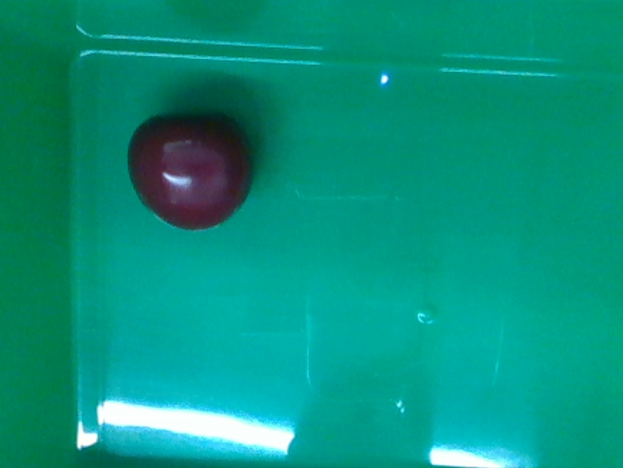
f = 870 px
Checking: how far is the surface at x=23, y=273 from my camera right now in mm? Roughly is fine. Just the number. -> 379
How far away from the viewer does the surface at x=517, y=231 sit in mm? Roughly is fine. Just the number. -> 415
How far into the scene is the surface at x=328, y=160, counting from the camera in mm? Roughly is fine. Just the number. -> 412
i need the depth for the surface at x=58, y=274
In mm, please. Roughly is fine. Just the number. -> 410
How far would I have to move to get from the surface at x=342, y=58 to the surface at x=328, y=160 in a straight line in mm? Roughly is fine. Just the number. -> 46
